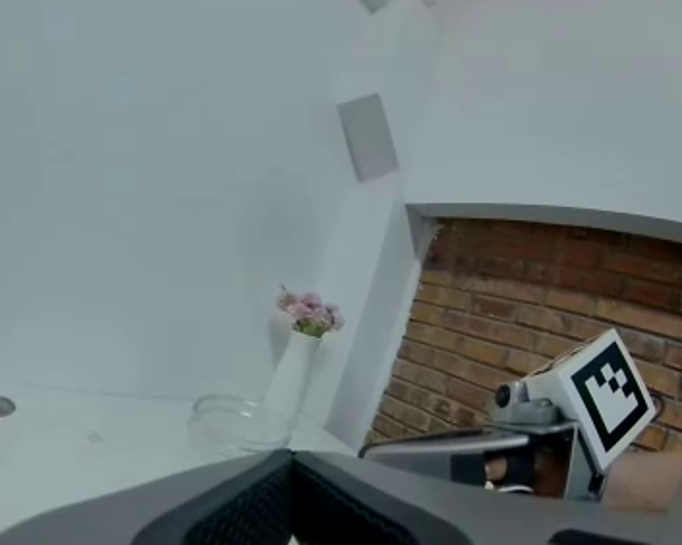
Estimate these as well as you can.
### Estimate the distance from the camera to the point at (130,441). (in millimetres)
339

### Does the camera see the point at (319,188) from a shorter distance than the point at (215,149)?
No

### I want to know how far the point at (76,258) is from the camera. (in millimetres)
390

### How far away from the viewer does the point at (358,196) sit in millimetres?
863

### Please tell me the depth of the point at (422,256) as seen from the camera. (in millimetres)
900

